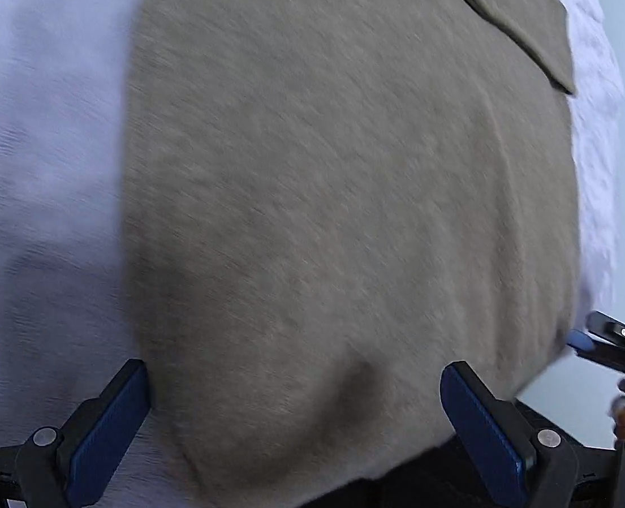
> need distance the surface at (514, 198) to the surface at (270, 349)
20 cm
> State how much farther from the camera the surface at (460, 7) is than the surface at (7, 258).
10 cm
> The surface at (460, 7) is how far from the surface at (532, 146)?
13 cm
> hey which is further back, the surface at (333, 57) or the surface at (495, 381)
the surface at (495, 381)
